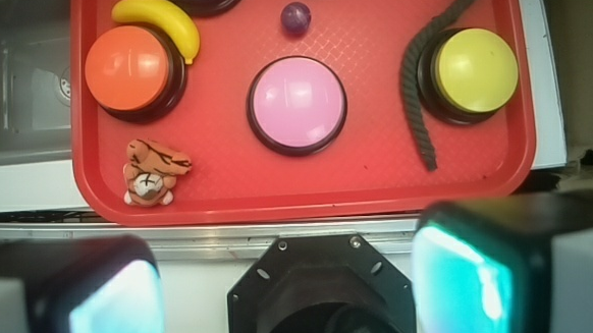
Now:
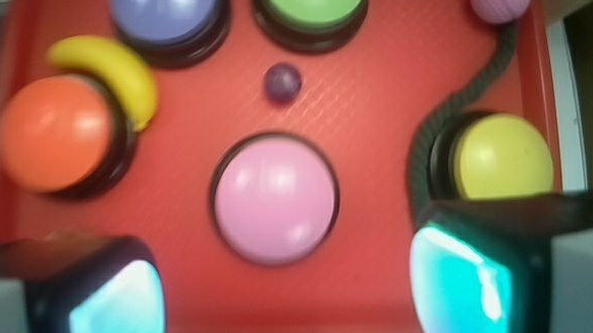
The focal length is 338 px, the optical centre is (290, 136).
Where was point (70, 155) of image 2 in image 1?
[142, 83]
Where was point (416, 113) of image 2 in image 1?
[404, 36]
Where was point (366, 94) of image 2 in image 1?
[363, 24]
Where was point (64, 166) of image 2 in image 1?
[138, 91]
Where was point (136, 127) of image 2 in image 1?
[186, 62]
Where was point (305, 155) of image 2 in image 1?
[317, 69]
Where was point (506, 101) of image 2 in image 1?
[481, 21]
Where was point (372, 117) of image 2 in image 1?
[369, 42]
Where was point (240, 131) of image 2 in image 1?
[266, 61]
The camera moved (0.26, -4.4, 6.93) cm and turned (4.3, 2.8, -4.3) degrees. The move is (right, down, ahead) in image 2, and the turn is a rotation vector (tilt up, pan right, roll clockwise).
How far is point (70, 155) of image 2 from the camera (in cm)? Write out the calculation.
Match in image 1: (142, 83)
Lens distortion: too large to triangulate
Estimated depth ≈ 19.8 cm
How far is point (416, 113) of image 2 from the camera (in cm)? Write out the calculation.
Match in image 1: (404, 36)
Lens distortion: small
With the camera's turn undone = (404, 36) rotated by (-4.3, -2.8, 4.3) degrees = (390, 72)
Parallax in y = 72 − 113 = -41 px
Pixels from centre = 72 − 136 = -64 px
Depth = (focal length × move down − pixels from centre × move ahead) / parallax = (338 × (-4.4) − (-64) × 6.93) / (-41) = (-1487.2 − (-443.52)) / (-41) = -1043.68 / (-41) = 25.5 cm
